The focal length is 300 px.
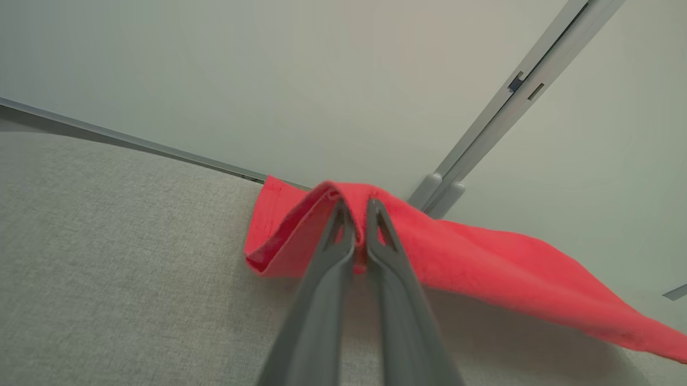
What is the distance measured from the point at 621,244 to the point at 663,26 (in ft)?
1.98

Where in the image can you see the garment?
(495, 268)

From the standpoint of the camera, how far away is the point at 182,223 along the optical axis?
231mm

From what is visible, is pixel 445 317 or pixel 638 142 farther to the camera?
pixel 638 142

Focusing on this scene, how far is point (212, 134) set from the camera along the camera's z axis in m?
0.62

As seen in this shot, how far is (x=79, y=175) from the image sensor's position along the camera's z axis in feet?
0.75

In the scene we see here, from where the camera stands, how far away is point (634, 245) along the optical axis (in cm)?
77.4

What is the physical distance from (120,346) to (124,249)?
2.60 inches

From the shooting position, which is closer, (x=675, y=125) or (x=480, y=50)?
(x=480, y=50)

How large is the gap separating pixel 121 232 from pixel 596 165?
2.702 ft

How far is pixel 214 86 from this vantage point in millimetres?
547

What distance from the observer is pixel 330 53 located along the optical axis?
0.50m

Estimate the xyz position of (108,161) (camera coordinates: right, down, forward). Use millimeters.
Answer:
(-201, -27, 249)

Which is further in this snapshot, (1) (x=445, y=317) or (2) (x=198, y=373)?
(1) (x=445, y=317)

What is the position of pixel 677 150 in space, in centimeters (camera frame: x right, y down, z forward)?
(70.8, -9.0, 56.7)

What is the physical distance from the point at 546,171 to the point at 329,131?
48.9 cm

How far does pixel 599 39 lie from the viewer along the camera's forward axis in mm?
452

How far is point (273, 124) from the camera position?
0.60m
